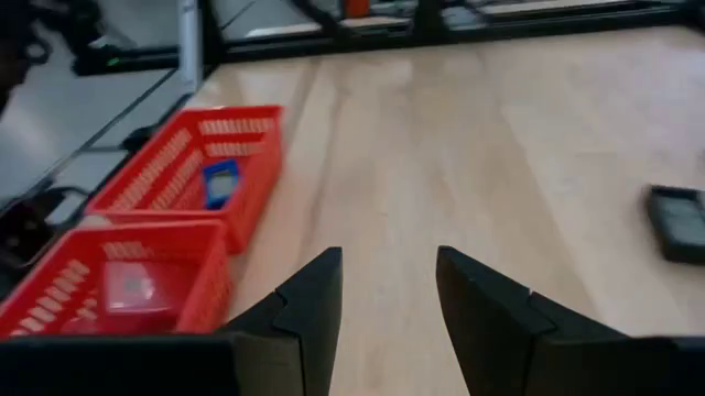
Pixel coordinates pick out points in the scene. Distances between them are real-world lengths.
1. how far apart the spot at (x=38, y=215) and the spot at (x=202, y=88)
Around 30.9 cm, point to point.
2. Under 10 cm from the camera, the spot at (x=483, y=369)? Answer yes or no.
Yes.
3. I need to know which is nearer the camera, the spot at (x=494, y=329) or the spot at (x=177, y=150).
The spot at (x=494, y=329) is nearer the lens.
